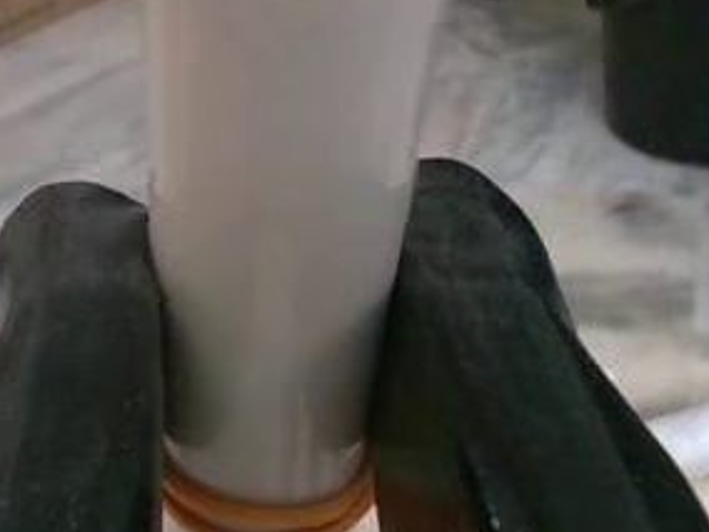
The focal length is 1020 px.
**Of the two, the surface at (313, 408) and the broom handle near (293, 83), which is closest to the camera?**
The broom handle near (293, 83).

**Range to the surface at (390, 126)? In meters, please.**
Roughly 0.073 meters.

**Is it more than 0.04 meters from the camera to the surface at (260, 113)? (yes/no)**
Yes.

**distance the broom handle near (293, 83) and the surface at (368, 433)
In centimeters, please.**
Roughly 3.9 centimeters.

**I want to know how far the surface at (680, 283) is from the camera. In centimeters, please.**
Roughly 125.4 centimeters.

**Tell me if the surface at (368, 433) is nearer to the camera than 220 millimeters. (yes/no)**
Yes.

